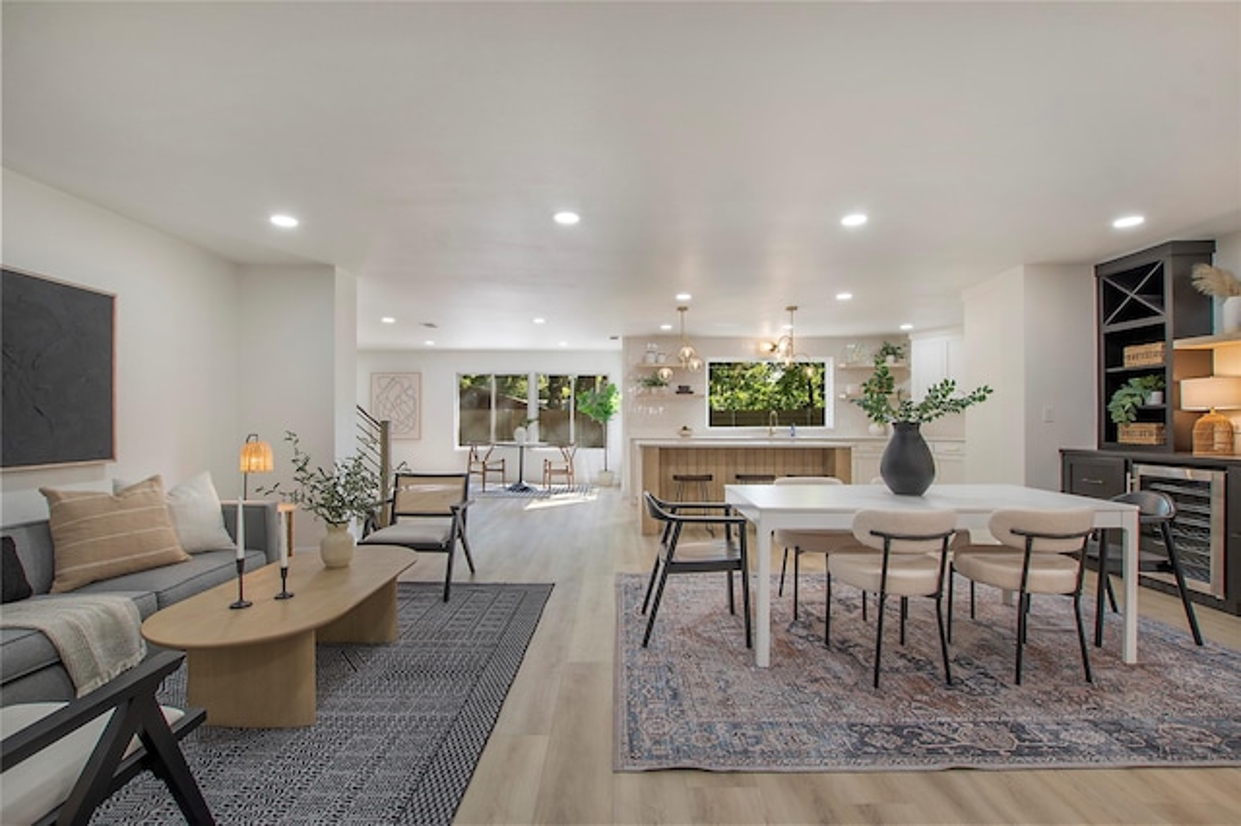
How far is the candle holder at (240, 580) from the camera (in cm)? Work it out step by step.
Endpoints: (244, 558), (237, 609)
Physical span ≈ 21.2 cm
Span in the image = sqrt((244 - 237)^2 + (609 - 558)^2) = 51 px
Focal length ≈ 590 px
Depth = focal length * physical span / span in the image = 590 * 21.2 / 51 = 245.3 cm
